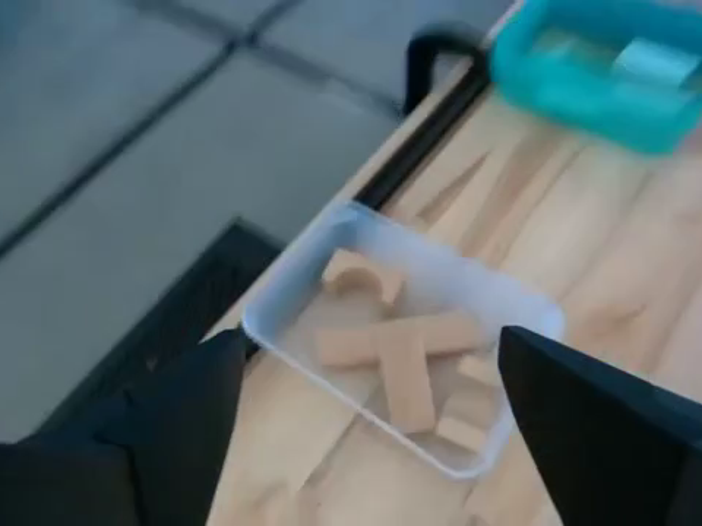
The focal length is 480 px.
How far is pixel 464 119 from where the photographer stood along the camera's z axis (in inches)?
18.37

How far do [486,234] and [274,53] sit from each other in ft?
5.35

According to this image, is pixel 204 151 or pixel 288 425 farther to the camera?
pixel 204 151

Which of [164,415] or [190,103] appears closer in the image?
[164,415]

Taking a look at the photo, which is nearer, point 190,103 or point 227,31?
point 190,103

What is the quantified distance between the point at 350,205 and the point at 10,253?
152.5 centimetres

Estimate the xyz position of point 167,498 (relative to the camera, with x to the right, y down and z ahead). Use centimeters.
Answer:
(-2.7, 3.5, 6.8)

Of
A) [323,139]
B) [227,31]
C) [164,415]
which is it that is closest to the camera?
[164,415]

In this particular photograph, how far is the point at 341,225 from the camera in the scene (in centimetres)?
36.7

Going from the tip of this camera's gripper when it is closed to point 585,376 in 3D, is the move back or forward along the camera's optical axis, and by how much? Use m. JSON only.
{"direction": "back", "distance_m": 0.030}

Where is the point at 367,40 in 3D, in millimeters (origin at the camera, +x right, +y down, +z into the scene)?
(59, -827, 1766)

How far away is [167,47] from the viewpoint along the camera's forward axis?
1.83 m

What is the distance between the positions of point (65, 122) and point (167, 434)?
6.493 ft

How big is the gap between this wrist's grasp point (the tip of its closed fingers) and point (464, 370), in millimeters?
257

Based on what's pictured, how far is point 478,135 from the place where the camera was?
454 mm

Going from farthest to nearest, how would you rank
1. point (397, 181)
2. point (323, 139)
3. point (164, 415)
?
point (323, 139) > point (397, 181) > point (164, 415)

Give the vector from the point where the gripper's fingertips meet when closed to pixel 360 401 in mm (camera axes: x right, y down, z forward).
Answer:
(2, 81, 236)

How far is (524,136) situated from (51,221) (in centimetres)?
154.1

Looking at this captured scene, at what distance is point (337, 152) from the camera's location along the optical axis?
151.4cm

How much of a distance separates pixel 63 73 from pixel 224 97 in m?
0.70

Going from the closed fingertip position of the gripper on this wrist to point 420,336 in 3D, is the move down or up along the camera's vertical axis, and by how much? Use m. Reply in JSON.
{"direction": "down", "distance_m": 0.035}

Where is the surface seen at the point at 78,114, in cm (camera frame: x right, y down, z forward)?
(-100.4, -54.6, 168.4)

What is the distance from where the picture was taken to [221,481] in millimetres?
329

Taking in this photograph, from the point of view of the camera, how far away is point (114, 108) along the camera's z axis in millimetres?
1680

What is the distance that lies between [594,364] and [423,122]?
0.40m

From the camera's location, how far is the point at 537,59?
1.435ft

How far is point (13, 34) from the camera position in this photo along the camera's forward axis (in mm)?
1959
